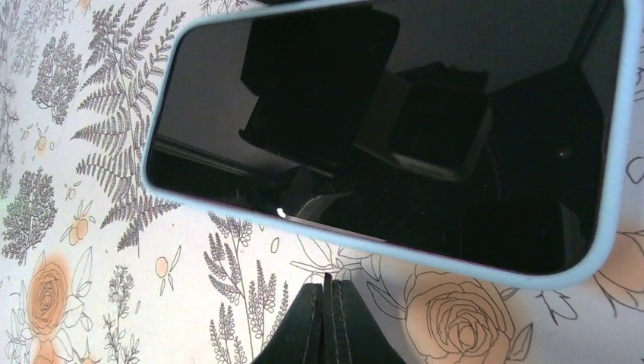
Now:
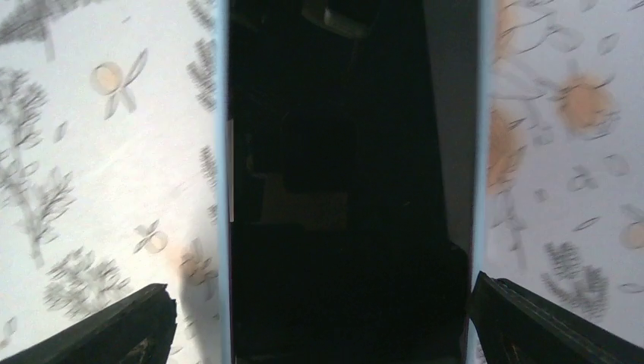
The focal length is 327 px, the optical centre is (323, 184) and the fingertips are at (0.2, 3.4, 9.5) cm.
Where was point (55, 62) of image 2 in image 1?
[140, 258]
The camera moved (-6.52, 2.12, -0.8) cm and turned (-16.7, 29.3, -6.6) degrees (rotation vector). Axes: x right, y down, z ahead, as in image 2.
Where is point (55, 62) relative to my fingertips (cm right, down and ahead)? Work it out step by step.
Match in image 1: (140, 258)
Lens distortion: small
Corrected for the turn = (140, 258) rotated by (16.7, -29.3, 6.6) degrees = (-209, 126)
Parallax in x = -209 - 55 = -264 px
Pixels from centre = -209 - 323 = -532 px
Depth = (focal length * move right - pixels from centre * move ahead) / parallax = (327 * (-6.52) - (-532) * (-0.8)) / (-264) = (-2132.04 - 425.6) / (-264) = -2557.64 / (-264) = 9.7 cm
Right of the camera = (x - centre x) * depth / focal length = (55 - 323) * 9.7 / 327 = -7.9 cm
Down from the camera = (y - centre y) * depth / focal length = (62 - 184) * 9.7 / 327 = -3.6 cm
Offset = (right, down, depth) - fingertips = (-7.9, -3.6, 9.7) - (0.2, 3.4, 9.5) = (-8.1, -7.0, 0.2) cm
Between the fingers? no
